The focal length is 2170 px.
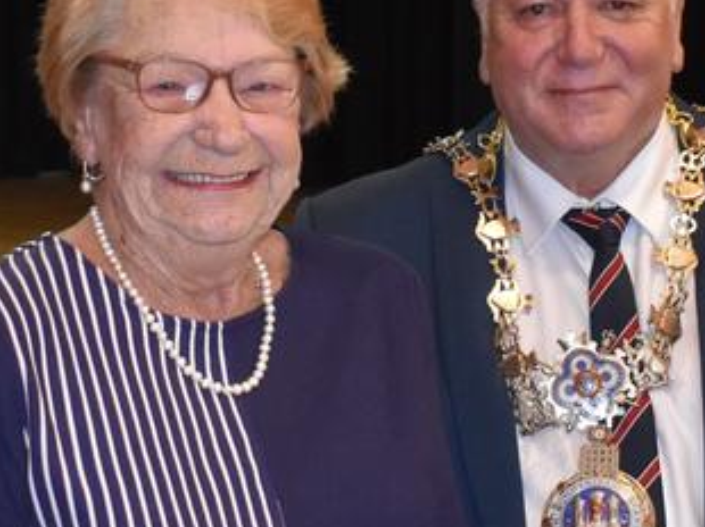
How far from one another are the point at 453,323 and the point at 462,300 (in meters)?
0.03

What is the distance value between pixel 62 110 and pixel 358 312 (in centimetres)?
30

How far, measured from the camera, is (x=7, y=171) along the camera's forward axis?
1488 centimetres

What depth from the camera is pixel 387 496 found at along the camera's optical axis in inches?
69.0

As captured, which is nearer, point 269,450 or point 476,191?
point 269,450

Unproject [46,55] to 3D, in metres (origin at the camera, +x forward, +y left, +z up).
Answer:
(1.78, 0.25, 0.17)

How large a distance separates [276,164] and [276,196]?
0.03m

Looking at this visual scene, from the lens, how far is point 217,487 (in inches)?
66.3

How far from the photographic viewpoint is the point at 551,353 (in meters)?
2.35

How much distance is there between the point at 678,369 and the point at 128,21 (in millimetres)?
868

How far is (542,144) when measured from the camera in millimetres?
2365

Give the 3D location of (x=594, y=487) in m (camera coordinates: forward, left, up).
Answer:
(2.25, -0.25, -0.23)

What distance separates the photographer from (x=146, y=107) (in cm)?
172

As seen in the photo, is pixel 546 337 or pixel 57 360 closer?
pixel 57 360

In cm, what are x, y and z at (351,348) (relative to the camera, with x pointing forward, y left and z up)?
(182, 0, -7)

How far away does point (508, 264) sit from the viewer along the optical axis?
2379 mm

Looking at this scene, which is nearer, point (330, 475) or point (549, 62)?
point (330, 475)

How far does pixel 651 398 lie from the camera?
2319 mm

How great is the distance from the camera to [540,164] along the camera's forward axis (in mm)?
2391

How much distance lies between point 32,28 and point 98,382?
43.2 feet

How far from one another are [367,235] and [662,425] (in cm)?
39
